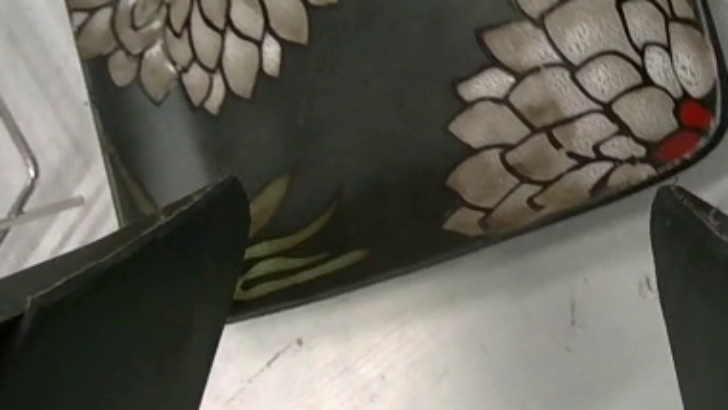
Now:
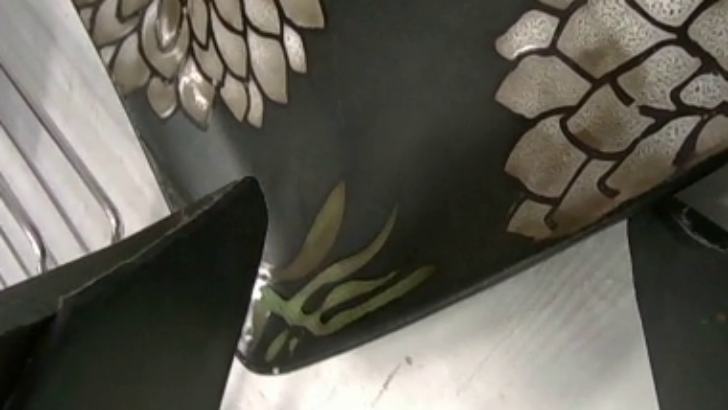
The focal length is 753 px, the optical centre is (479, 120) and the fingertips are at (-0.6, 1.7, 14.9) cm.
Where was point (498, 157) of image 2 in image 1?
[441, 173]
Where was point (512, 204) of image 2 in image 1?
[449, 209]
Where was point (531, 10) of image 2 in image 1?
[493, 68]
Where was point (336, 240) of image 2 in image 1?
[268, 222]
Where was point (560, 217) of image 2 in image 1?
[492, 221]
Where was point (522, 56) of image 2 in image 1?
[478, 100]
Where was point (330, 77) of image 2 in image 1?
[299, 85]
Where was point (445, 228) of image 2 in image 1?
[382, 222]
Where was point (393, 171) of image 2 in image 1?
[340, 170]
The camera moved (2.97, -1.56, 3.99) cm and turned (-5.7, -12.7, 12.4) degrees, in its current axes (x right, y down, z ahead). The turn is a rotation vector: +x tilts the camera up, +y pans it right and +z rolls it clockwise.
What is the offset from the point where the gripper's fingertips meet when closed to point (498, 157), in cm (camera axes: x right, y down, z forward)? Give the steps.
Match in image 1: (441, 173)
Lens distortion: small
Without the rotation = (441, 173) rotated by (5.7, 12.7, -12.4) degrees = (612, 87)
Parallax in x = 612 - 498 = 114 px
Pixels from centre = 612 - 479 = 133 px
Depth = (focal length · move right - pixels from centre · move ahead) / parallax = (753 · 2.97 - 133 · 3.99) / 114 = (2236.41 - 530.67) / 114 = 1705.74 / 114 = 15.0 cm
Right of the camera = (x - centre x) · depth / focal length = (498 - 479) · 15.0 / 753 = 0.4 cm
Down from the camera = (y - centre y) · depth / focal length = (157 - 120) · 15.0 / 753 = 0.7 cm
Offset = (right, down, depth) - fingertips = (0.4, 0.7, 15.0) - (-0.6, 1.7, 14.9) = (1.0, -1.0, 0.1) cm
Would closing now pinch that exact spot? maybe
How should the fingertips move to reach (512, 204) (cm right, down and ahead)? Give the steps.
Match in image 1: (449, 209)
Lens distortion: small
Without the rotation = (449, 209) rotated by (5.7, 12.7, -12.4) degrees = (628, 121)
Parallax in x = 628 - 512 = 116 px
Pixels from centre = 628 - 479 = 149 px
Depth = (focal length · move right - pixels from centre · move ahead) / parallax = (753 · 2.97 - 149 · 3.99) / 116 = (2236.41 - 594.51) / 116 = 1641.9 / 116 = 14.2 cm
Right of the camera = (x - centre x) · depth / focal length = (512 - 479) · 14.2 / 753 = 0.6 cm
Down from the camera = (y - centre y) · depth / focal length = (204 - 120) · 14.2 / 753 = 1.6 cm
Offset = (right, down, depth) - fingertips = (0.6, 1.6, 14.2) - (-0.6, 1.7, 14.9) = (1.2, -0.1, -0.7) cm
Would closing now pinch that exact spot? yes
